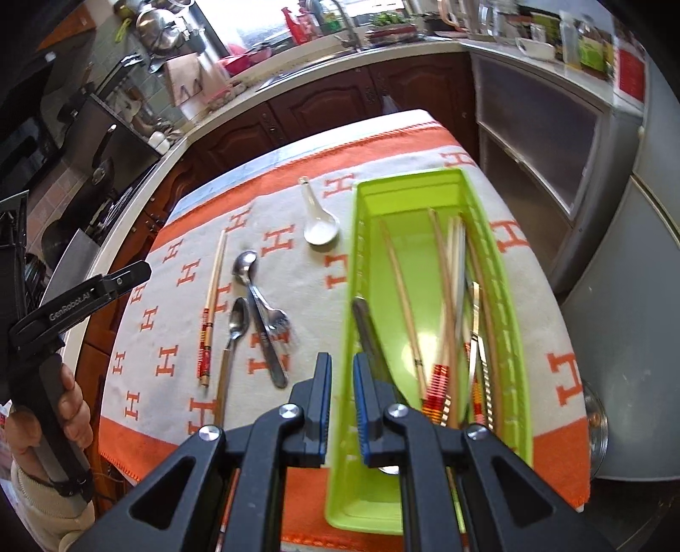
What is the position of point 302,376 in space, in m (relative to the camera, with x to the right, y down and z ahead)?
(-0.033, 0.072, 0.215)

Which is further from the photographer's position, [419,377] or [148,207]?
[148,207]

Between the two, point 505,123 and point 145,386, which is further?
point 505,123

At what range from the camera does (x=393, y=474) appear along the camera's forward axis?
0.480ft

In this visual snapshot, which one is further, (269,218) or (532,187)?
(532,187)

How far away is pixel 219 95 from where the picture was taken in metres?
0.85

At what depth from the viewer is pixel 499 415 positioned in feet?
0.46

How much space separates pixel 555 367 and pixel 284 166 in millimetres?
487

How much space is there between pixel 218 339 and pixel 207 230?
0.24m

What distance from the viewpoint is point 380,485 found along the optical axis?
0.15 metres

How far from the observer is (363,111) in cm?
75.3

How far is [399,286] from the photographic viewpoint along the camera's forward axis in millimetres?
226

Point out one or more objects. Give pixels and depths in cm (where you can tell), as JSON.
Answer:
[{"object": "white ceramic spoon", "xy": [319, 221], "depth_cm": 30.8}, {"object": "fork", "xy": [279, 321], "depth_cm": 25.2}, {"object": "grey fridge", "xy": [629, 319]}, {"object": "wood-handled spoon", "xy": [234, 336], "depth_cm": 26.1}, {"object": "large metal spoon", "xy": [246, 263], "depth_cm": 30.8}, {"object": "green tray", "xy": [388, 205], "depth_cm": 27.1}]

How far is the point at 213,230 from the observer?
1.315ft

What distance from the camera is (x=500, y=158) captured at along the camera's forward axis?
2.318 ft

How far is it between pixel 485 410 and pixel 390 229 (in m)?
0.20

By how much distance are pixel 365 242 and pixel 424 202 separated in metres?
0.08

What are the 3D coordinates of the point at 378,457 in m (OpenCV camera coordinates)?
(0.011, 0.049, 0.066)
